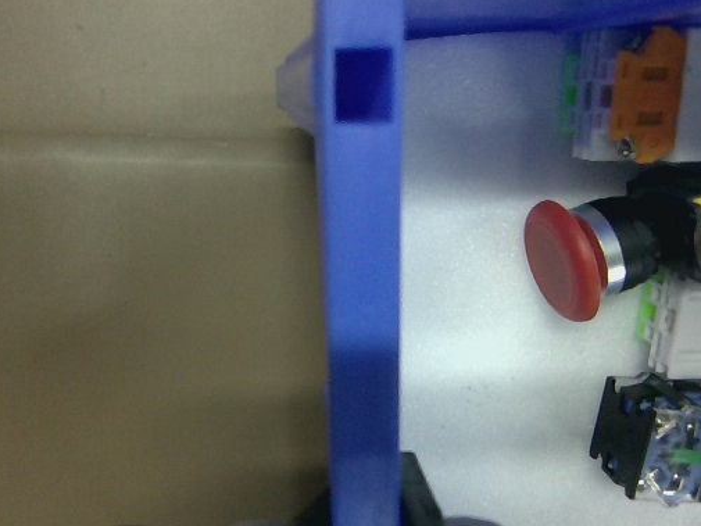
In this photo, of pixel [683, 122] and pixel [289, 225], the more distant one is pixel [289, 225].
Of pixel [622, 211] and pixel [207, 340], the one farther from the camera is pixel [207, 340].
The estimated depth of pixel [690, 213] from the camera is 21 centimeters.
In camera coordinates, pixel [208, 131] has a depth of 26 centimeters.
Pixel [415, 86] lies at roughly 23 centimeters from the camera.
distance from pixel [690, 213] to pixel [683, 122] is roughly 3 centimeters
